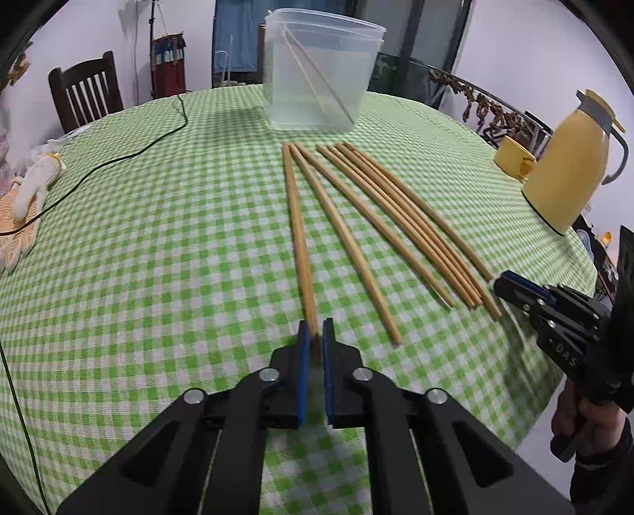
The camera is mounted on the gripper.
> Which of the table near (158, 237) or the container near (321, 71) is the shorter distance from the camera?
The table is the nearer one.
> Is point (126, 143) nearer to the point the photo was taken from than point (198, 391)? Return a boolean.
False
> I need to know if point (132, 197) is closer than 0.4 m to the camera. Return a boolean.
True
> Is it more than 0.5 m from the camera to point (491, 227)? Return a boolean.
False
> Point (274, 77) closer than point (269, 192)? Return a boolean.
False
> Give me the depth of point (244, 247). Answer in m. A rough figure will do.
Point (244, 247) sits about 0.16 m away.
